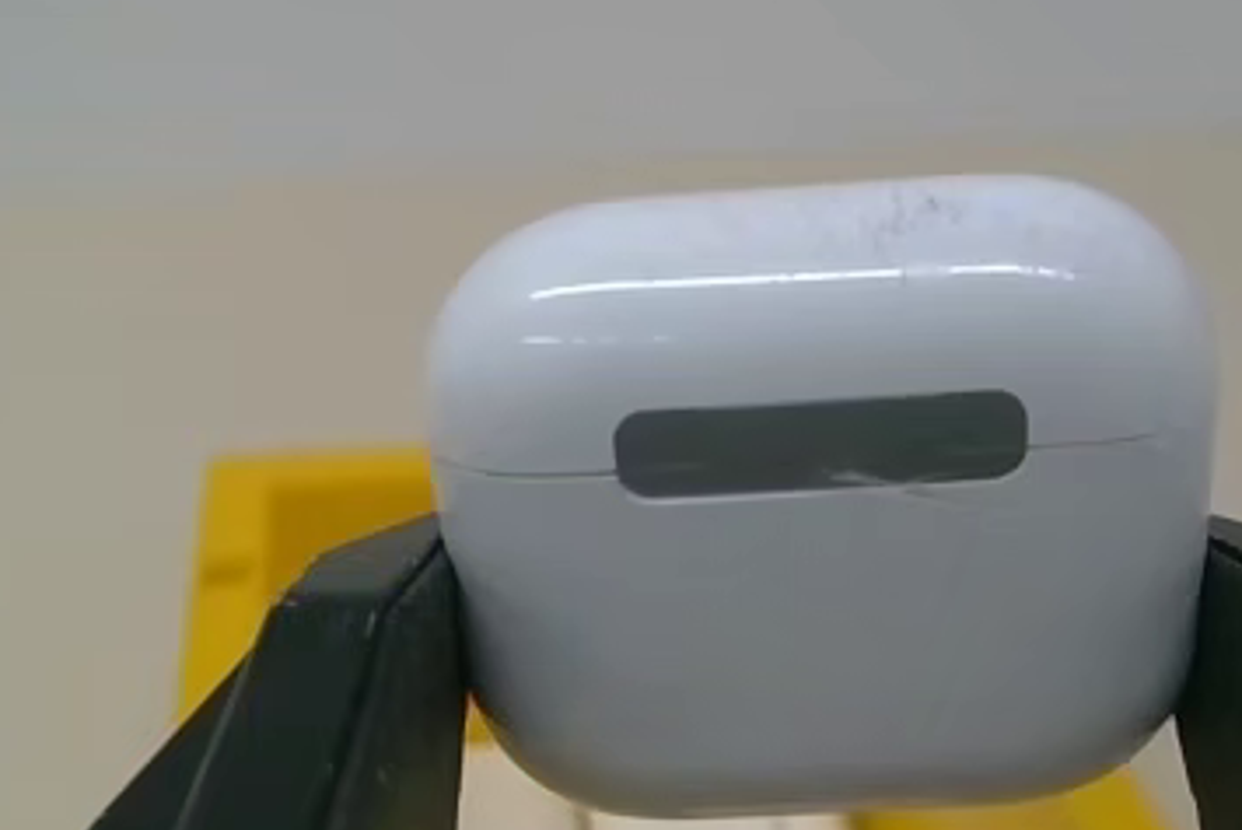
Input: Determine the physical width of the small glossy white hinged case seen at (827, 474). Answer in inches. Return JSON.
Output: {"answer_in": 1.9}
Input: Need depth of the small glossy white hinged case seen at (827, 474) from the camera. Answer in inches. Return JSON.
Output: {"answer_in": 3.3}
